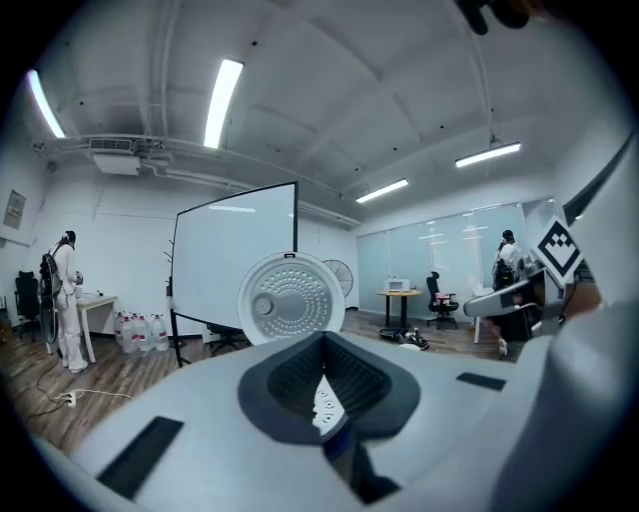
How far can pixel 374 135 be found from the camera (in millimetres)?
2378

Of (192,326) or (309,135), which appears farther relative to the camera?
(309,135)

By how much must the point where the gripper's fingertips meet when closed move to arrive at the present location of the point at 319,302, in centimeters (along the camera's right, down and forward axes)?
(-1.0, 5.6, 25.7)

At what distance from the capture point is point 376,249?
4.251 meters

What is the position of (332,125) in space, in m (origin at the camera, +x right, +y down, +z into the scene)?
(0.232, -2.335, 2.129)

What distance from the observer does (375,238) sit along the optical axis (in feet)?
14.068

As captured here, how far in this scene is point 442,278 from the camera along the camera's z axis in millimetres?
2848

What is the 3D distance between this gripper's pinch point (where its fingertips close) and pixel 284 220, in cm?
78.5

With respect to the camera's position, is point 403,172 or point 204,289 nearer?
point 204,289

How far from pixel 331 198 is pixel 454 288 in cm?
403.8

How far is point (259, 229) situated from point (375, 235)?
13.235ft

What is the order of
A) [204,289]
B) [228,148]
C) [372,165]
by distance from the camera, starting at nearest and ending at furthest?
1. [204,289]
2. [228,148]
3. [372,165]

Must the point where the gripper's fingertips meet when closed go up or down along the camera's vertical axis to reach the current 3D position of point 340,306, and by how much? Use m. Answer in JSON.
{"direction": "down", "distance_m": 0.063}

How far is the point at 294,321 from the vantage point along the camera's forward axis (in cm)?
35.7

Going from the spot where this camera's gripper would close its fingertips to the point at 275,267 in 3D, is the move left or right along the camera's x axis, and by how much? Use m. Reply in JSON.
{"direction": "left", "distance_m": 0.122}

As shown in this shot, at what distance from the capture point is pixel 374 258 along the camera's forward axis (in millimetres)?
4279

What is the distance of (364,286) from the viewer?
449.8 centimetres

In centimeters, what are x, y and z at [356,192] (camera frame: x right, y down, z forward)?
(111.7, -199.0, 424.3)

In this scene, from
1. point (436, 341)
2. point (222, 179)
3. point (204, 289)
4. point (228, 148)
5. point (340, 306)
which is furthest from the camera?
point (228, 148)

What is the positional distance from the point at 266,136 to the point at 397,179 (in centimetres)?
335.6

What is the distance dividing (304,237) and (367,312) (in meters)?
2.851

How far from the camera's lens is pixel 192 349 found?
5.502 feet

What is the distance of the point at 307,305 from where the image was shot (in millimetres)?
365

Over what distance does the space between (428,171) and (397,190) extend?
3.220ft

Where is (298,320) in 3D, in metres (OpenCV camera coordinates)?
(-0.054, 0.154, 0.358)

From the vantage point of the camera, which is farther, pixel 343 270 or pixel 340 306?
pixel 343 270

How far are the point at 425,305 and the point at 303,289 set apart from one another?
3.881 m
